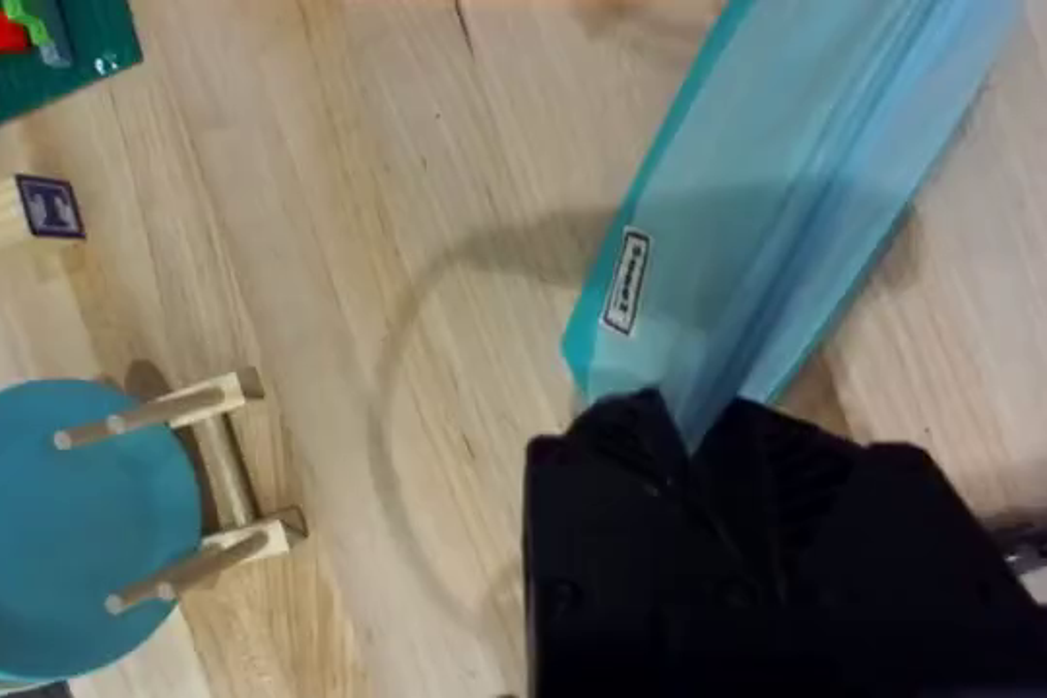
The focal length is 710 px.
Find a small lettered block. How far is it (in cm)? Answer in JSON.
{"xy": [26, 212], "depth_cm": 31.4}
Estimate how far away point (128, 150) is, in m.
0.330
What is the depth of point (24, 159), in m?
0.347
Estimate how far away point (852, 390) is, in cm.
26.0
